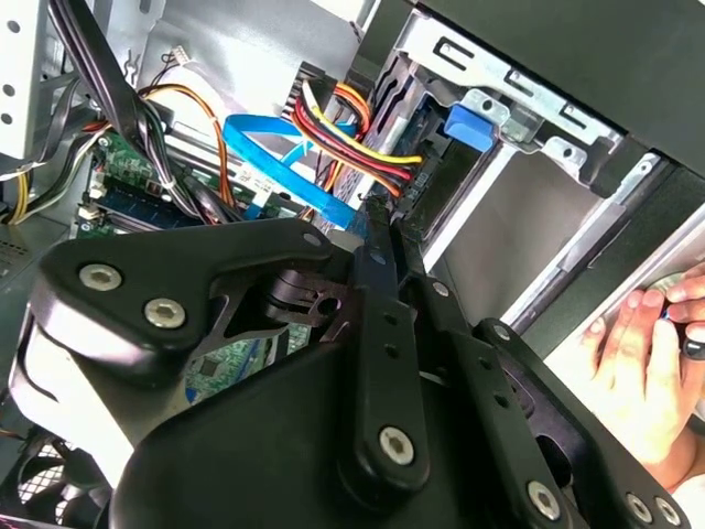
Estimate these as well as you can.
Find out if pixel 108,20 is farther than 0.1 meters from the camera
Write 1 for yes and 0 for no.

1

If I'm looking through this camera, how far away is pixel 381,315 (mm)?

92

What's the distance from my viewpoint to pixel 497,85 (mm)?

133

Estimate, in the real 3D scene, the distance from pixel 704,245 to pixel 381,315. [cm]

40.4

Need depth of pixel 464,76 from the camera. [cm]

13.2

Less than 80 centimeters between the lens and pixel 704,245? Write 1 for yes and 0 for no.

1

